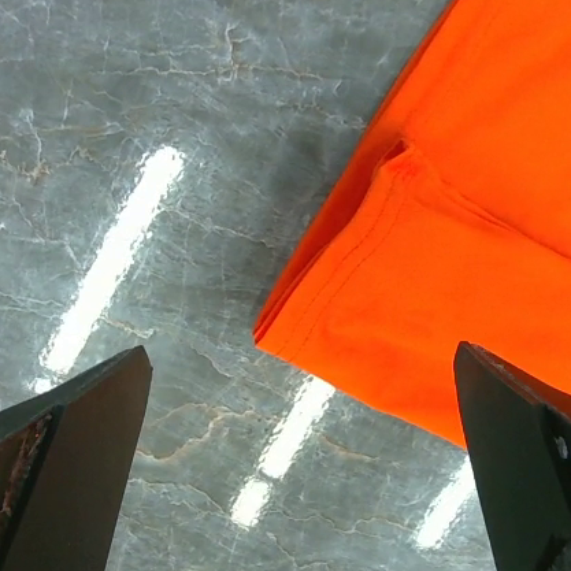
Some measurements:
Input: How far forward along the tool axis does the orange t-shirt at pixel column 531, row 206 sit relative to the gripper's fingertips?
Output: 4.0 inches
